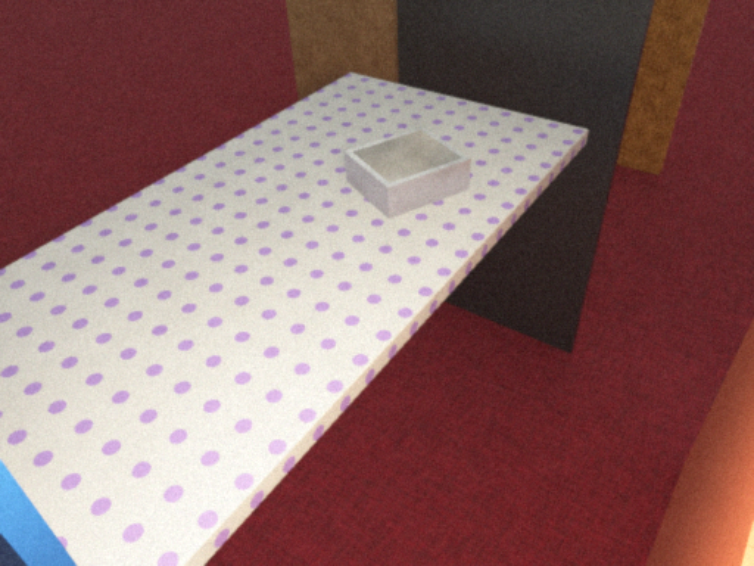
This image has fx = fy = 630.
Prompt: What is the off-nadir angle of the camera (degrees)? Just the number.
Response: 50

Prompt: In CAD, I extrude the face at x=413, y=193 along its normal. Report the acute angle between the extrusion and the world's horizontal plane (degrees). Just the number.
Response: 0

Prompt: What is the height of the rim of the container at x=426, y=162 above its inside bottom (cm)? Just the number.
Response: 4

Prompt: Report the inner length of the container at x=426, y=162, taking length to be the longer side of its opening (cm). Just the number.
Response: 12

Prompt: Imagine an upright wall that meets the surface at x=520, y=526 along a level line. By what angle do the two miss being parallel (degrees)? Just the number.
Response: 90

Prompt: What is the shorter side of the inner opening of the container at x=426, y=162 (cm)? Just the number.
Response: 11

